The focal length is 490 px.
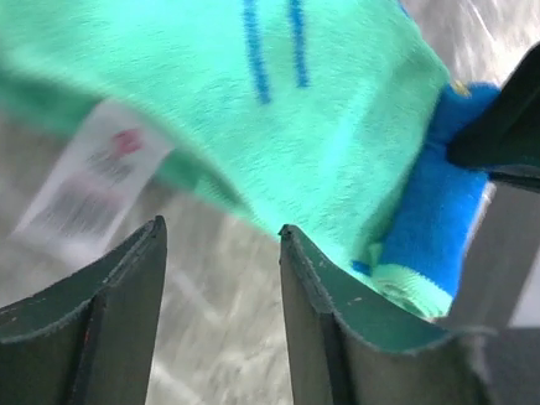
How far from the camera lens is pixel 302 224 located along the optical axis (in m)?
0.215

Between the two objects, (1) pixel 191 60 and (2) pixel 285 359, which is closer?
(1) pixel 191 60

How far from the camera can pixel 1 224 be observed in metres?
0.140

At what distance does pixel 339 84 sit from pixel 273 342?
0.406 feet

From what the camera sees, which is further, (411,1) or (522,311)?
(522,311)

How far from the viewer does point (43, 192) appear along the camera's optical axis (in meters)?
0.146

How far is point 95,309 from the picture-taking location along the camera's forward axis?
0.270 ft

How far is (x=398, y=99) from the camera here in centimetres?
24.1

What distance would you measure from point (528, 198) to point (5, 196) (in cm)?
38.1

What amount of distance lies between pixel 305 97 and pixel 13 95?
0.379 feet

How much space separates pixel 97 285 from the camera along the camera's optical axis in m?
0.093

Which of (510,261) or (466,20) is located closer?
(466,20)

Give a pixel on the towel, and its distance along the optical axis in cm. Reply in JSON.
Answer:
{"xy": [219, 62], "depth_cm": 17.6}

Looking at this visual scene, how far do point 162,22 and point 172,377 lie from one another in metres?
0.137

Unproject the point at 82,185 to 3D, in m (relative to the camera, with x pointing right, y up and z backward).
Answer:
(-0.061, 0.006, -0.153)

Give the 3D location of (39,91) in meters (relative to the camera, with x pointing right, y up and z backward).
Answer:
(-0.068, 0.033, -0.137)

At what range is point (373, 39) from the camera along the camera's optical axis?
220 mm

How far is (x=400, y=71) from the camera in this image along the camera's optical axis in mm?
238
